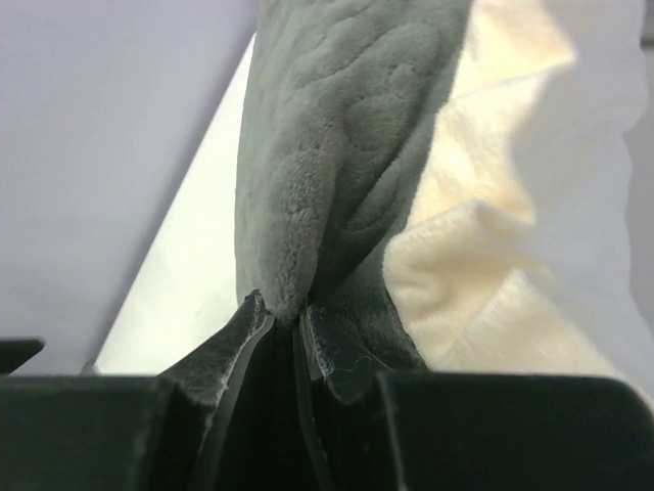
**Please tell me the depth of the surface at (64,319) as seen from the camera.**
around 77.3 cm

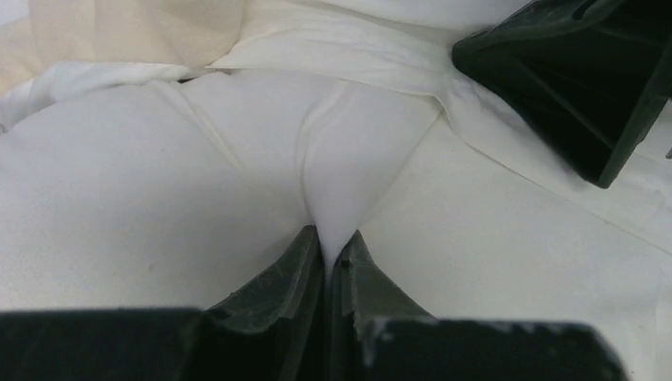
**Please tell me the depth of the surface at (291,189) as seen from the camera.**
around 15.5 cm

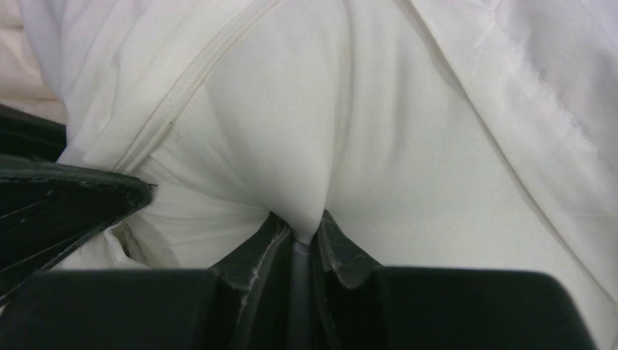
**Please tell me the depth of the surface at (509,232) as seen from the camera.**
around 15.7 cm

